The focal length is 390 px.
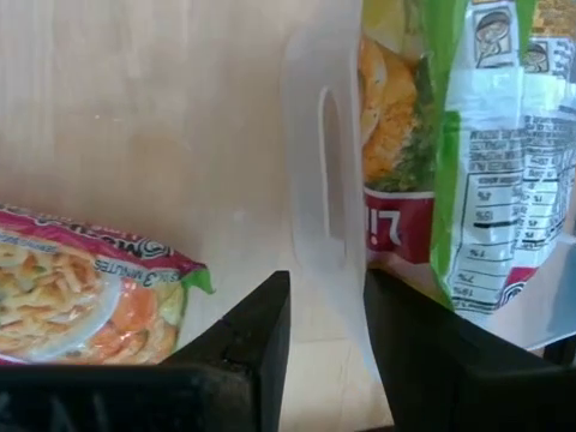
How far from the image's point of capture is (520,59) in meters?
0.079

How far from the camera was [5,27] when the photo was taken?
13.5 centimetres

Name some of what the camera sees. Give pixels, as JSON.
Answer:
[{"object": "clear tub", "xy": [316, 156]}]

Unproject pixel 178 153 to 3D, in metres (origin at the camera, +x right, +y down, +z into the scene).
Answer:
(-0.046, -0.026, 0.163)

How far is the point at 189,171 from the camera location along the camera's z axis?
0.166 meters

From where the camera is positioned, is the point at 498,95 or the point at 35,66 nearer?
the point at 498,95

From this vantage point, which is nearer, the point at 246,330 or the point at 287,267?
the point at 246,330

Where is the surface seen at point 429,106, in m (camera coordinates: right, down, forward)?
(0.031, -0.024, 0.084)

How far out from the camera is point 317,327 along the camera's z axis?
0.203 metres

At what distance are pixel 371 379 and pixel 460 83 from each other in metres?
0.188

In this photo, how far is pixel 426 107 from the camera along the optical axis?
0.279 ft

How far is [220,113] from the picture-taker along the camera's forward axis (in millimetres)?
165

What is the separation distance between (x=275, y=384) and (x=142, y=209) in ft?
0.361

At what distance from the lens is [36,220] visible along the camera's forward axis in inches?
5.14

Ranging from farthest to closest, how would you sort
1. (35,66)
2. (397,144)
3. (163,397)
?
(35,66), (397,144), (163,397)

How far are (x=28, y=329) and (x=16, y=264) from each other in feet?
0.072

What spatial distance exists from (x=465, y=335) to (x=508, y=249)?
1.22 inches

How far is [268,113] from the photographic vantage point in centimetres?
17.2
